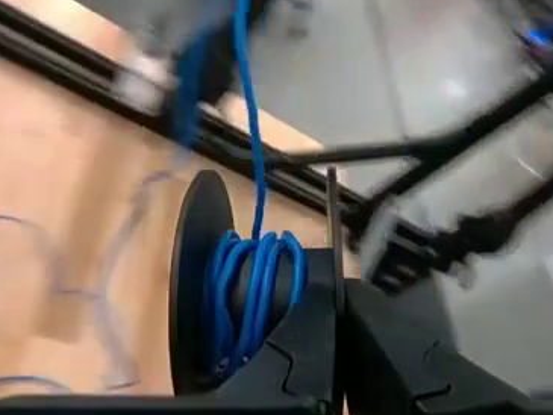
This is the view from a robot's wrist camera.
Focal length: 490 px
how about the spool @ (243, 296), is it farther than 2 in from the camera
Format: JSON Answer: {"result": true}
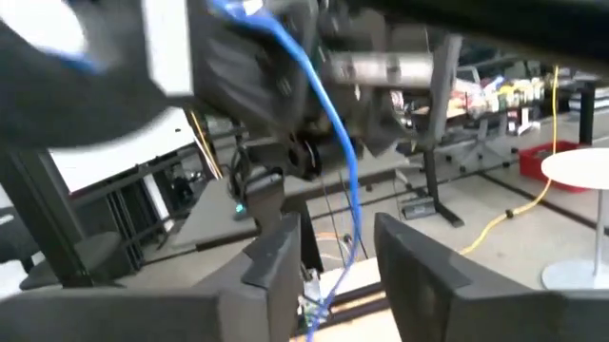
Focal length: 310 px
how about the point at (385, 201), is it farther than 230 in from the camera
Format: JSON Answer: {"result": false}
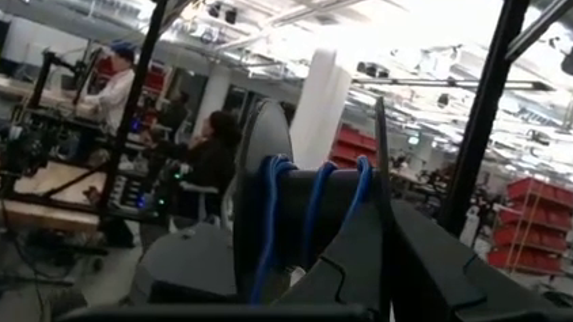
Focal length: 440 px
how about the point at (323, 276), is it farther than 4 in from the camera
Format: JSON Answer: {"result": false}
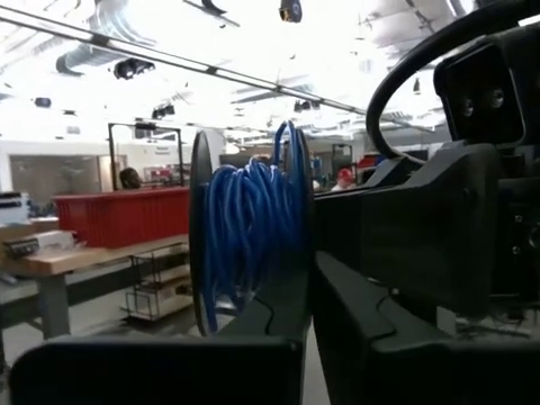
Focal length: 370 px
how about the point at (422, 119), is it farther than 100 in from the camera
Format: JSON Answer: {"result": true}
